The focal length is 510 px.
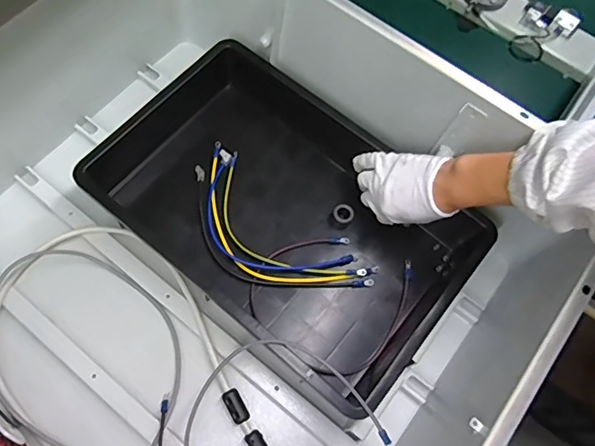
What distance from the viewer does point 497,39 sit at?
44.93 inches

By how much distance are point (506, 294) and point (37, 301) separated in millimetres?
575

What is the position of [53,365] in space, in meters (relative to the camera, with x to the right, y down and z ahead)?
(-0.288, 0.168, 0.563)

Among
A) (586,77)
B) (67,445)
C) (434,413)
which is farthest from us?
(586,77)

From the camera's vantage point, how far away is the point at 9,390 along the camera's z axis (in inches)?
21.47

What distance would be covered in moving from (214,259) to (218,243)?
23 millimetres

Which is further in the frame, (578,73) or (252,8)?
(578,73)

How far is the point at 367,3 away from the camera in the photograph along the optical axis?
124.6 cm

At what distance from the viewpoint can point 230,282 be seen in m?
0.63

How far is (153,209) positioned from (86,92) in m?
0.23

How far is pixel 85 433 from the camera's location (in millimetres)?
545

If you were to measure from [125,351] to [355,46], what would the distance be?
452 mm

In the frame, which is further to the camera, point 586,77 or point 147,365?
point 586,77

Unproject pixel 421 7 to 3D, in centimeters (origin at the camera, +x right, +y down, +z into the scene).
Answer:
(27.3, -48.4, 119.5)

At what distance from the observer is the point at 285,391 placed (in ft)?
1.95

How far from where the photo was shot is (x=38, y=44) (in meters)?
0.66

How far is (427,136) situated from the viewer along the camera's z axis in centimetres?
63.3

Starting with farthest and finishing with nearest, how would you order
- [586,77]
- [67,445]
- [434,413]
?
[586,77] > [434,413] > [67,445]

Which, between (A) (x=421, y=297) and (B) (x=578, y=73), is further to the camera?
(B) (x=578, y=73)

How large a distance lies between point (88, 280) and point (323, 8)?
0.43m

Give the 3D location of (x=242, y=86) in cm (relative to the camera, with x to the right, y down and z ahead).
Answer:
(-8.2, -19.6, 73.1)

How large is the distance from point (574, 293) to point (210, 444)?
40.0 centimetres

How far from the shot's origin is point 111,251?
632 mm
